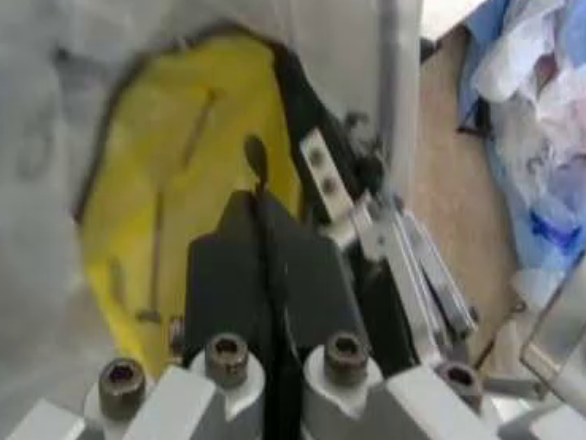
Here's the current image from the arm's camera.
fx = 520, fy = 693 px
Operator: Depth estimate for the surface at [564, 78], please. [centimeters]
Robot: ~92.6cm
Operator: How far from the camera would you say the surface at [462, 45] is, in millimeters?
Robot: ~1023mm
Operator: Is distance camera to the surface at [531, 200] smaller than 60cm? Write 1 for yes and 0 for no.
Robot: 0
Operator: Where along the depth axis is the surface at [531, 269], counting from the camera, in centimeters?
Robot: ~93.8cm
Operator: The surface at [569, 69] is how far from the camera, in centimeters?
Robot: ~92.4cm
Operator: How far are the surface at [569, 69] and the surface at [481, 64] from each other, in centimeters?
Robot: ~12.9cm
